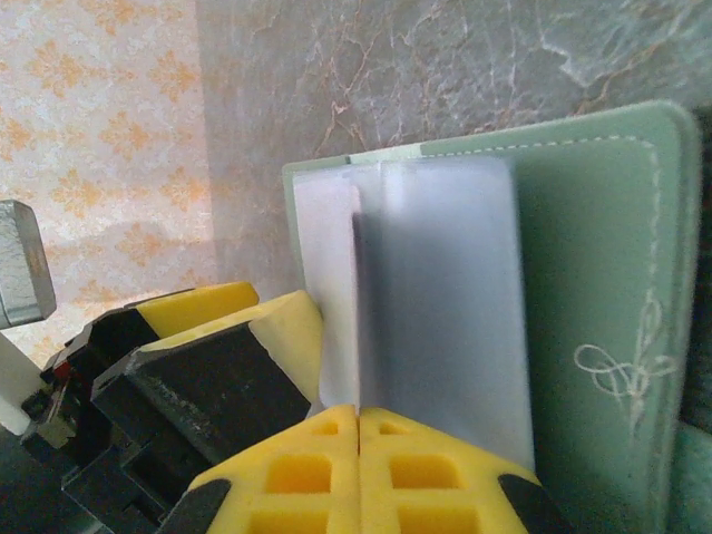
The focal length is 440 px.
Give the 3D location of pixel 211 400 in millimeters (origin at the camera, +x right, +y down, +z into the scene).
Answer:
(-43, 40, 131)

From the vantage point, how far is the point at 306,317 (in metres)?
0.161

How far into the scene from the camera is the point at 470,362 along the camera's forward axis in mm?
88

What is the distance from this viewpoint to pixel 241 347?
137 millimetres

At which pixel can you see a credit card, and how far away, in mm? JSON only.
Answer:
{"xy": [445, 300], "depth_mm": 93}

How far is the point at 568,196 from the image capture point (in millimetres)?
67

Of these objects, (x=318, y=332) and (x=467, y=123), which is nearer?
(x=467, y=123)

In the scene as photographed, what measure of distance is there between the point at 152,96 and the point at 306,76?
44.8 centimetres

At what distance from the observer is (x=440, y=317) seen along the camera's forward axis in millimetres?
95

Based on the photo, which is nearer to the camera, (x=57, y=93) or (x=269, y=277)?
(x=269, y=277)

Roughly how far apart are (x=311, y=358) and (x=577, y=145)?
112 mm

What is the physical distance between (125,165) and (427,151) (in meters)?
0.552

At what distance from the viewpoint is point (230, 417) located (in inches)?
5.22

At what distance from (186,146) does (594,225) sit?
0.589 metres

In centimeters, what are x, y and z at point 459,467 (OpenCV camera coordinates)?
(1.6, 3.1, 6.7)

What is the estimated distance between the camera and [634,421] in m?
0.061

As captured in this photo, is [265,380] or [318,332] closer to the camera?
[265,380]

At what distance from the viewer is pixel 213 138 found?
48.7 cm
